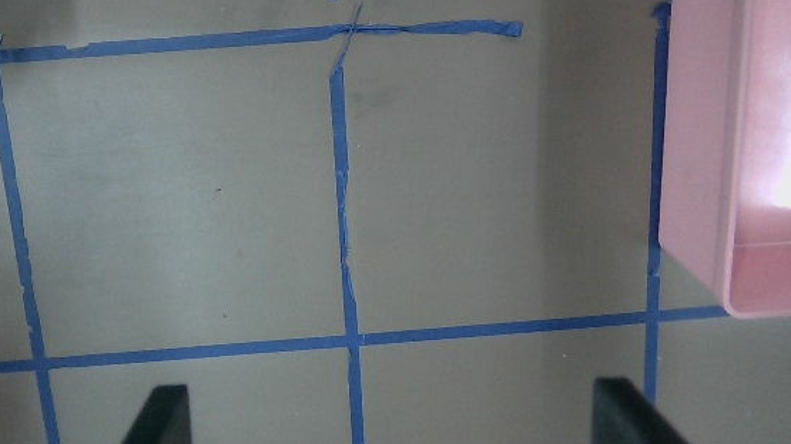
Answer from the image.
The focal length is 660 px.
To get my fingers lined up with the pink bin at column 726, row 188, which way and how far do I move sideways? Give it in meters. right: 0.221
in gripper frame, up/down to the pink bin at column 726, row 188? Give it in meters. up: 0.015
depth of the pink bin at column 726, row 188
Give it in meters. 0.400
